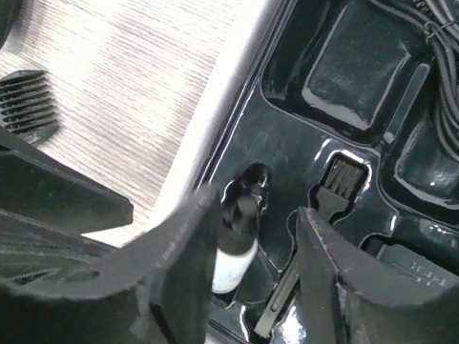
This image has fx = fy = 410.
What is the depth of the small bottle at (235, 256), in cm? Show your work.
Physical size ≈ 4.0 cm
Endpoints: (231, 291), (244, 196)
Size in pixels = √((244 − 231)² + (291 − 196)²) = 96 px
Distance = focal length × physical size ÷ size in pixels = 410 × 4.0 ÷ 96 = 17.1 cm
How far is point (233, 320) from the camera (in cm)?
17.0
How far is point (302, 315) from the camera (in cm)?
16.2
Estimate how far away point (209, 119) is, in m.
0.164
